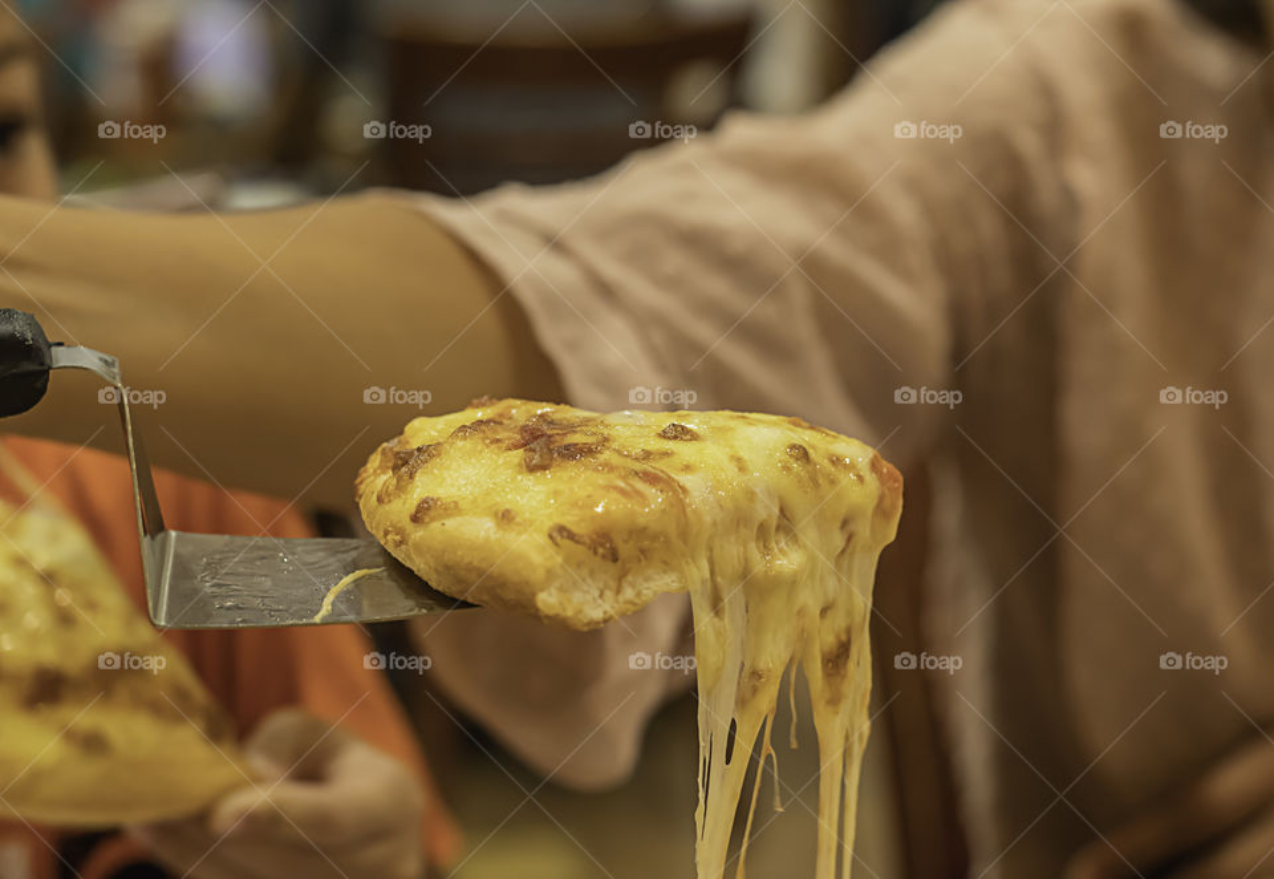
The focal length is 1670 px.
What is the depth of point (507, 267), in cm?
116.5
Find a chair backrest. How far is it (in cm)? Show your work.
Pixel: (536, 94)
Edge pixels: (382, 132), (743, 49)
Apparent span = √((743 − 382)² + (132 − 49)²) = 370 px
Real span ≈ 40.0 cm
Depth = focal length × real span / apparent span = 1670 × 40.0 / 370 = 180.5 cm
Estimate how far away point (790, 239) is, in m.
1.27
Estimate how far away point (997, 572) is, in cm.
143.4
